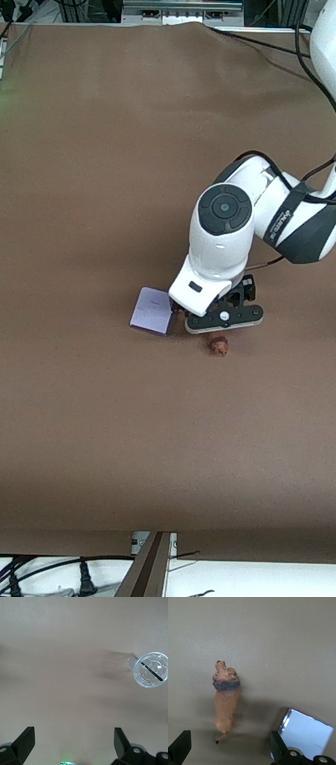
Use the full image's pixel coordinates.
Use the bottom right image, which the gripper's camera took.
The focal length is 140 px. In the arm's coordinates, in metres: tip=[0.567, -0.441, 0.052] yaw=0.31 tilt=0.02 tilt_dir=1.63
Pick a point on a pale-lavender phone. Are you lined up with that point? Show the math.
Pale-lavender phone: pixel (305, 733)
Where the gripper would land: (231, 727)
Error right in the picture ≈ 0.112 m
Error up in the picture ≈ -0.022 m
Picture right, in the arm's axes = (cos(yaw), sin(yaw)) = (cos(0.31), sin(0.31)) = (0.952, 0.305)
Picture up, in the arm's axes = (-sin(yaw), cos(yaw)) = (-0.305, 0.952)
Move = error right × picture right + error up × picture up = 0.112 × (0.952, 0.305) + (-0.022) × (-0.305, 0.952) = (0.113, 0.013) m
Target = tip + move = (0.567, -0.441) + (0.113, 0.013) = (0.680, -0.428) m
Length of the move = √(0.113² + 0.013²) = 0.114 m
Lined up (within 0.02 m)? 0.114 ≥ 0.02, so no
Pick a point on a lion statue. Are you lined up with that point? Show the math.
Lion statue: pixel (225, 698)
Where the gripper would land: (231, 727)
Error right in the picture ≈ -0.006 m
Error up in the picture ≈ 0.042 m
Picture right, in the arm's axes = (cos(yaw), sin(yaw)) = (cos(0.31), sin(0.31)) = (0.952, 0.305)
Picture up, in the arm's axes = (-sin(yaw), cos(yaw)) = (-0.305, 0.952)
Move = error right × picture right + error up × picture up = -0.006 × (0.952, 0.305) + 0.042 × (-0.305, 0.952) = (-0.019, 0.038) m
Target = tip + move = (0.567, -0.441) + (-0.019, 0.038) = (0.548, -0.403) m
Length of the move = √((-0.019)² + 0.038²) = 0.042 m
Lined up (within 0.02 m)? 0.042 ≥ 0.02, so no
